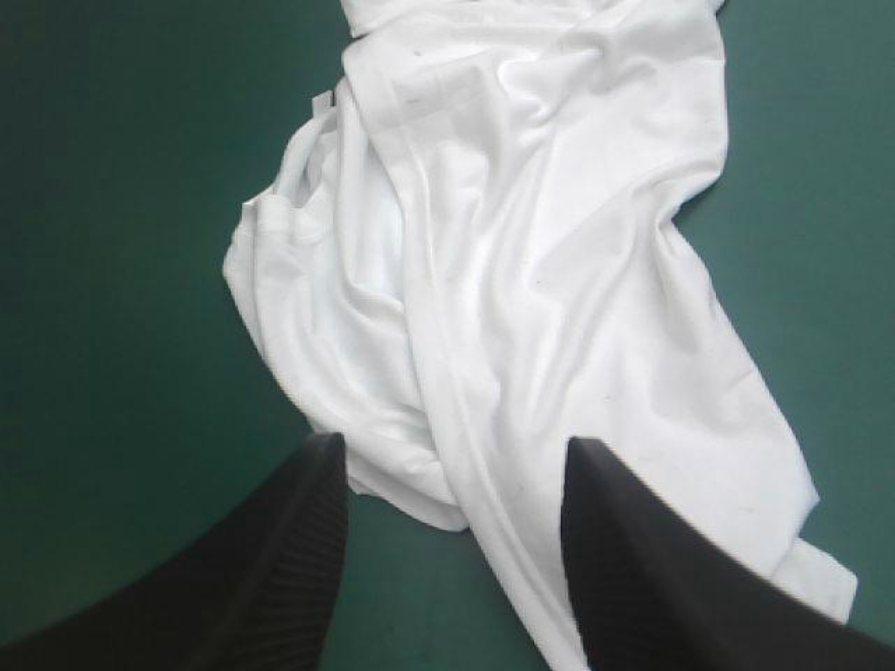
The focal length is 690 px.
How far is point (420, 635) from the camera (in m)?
0.35
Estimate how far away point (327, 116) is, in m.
0.45
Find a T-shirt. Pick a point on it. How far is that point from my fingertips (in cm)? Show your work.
Where the fingertips would meet: at (453, 484), depth ≈ 12.2 cm
T-shirt: at (530, 211), depth ≈ 41.5 cm
Ahead = object depth - fingertip depth = 41.5 - 12.2 = 29.3 cm
Right of the fingertips ≈ 5.0 cm
Down from the fingertips ≈ -8.7 cm
Total distance = sqrt(ahead^2 + right^2 + down^2) = sqrt(29.3^2 + 5.0^2 + (-8.7)^2) = 31.0 cm
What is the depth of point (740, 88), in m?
0.43
